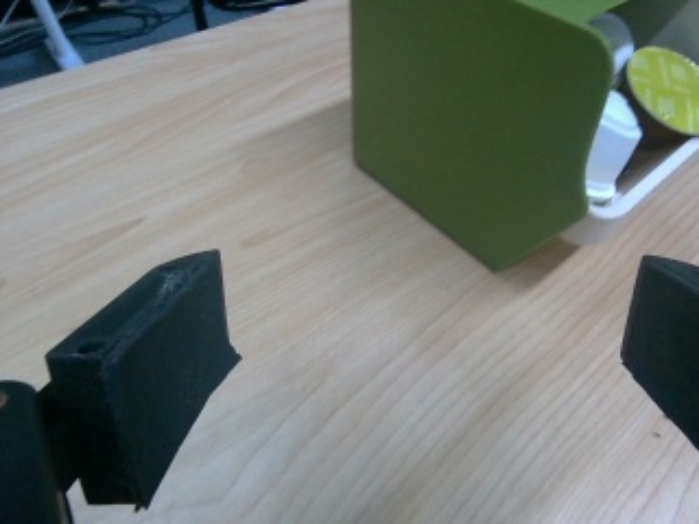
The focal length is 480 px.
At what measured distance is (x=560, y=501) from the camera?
17.5cm

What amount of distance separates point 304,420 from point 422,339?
0.213 ft

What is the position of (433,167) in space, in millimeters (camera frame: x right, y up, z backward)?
(44, 49, -241)

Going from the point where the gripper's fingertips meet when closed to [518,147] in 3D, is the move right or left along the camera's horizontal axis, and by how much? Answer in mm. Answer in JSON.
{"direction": "right", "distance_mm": 52}

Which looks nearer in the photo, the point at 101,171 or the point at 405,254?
the point at 405,254

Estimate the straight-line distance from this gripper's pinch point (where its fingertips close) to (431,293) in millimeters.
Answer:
129

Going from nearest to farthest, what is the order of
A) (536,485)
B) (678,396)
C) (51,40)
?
(678,396)
(536,485)
(51,40)

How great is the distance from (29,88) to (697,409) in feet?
1.46

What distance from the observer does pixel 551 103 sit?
6.62 inches

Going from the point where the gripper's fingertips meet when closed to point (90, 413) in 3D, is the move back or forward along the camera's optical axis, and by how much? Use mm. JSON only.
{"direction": "back", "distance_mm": 46}

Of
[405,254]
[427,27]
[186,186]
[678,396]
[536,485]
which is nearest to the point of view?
[678,396]

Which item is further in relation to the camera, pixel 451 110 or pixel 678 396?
pixel 451 110

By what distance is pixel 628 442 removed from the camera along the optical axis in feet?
0.62

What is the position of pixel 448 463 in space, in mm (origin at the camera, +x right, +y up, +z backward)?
(40, -80, -186)

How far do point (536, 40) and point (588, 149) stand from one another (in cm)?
4.3

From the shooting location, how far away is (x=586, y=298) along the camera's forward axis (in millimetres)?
234

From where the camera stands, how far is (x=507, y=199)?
0.689 feet

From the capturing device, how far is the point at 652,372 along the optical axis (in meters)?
0.08

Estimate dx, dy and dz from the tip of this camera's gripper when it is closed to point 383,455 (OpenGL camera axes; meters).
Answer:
(-0.004, -0.070, -0.076)

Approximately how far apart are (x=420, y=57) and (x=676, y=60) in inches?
5.33

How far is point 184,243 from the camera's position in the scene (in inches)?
10.45

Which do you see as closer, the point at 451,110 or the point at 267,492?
the point at 267,492

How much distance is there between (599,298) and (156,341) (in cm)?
22.4

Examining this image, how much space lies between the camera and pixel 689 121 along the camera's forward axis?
21.2cm

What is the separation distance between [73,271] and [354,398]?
162 millimetres

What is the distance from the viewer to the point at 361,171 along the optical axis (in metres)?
0.30

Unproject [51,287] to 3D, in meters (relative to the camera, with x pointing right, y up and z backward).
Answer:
(-0.149, -0.013, -0.248)
